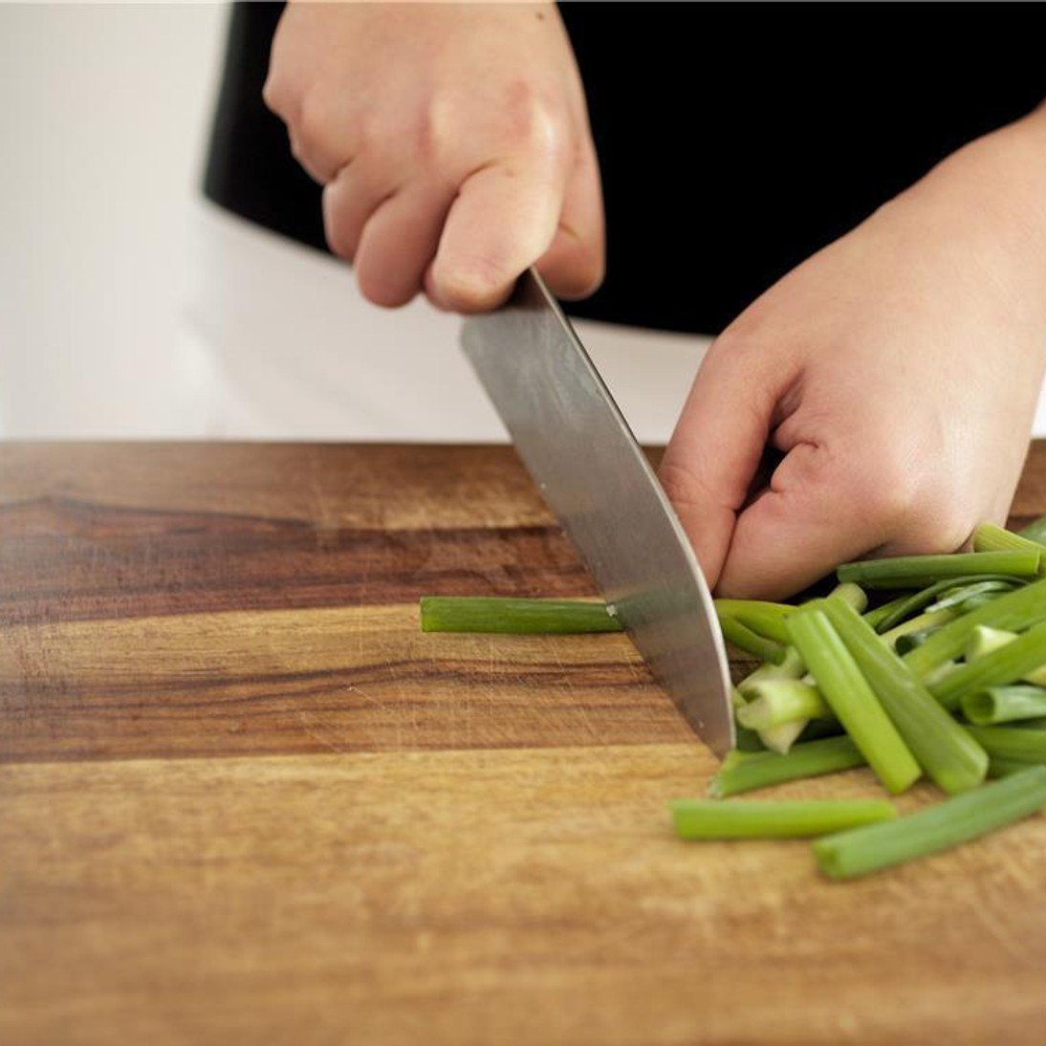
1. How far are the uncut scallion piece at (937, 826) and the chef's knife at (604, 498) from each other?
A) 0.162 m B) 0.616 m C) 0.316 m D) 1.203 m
A) 0.162 m
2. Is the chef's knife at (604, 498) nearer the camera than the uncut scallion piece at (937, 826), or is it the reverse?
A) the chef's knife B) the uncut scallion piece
B) the uncut scallion piece
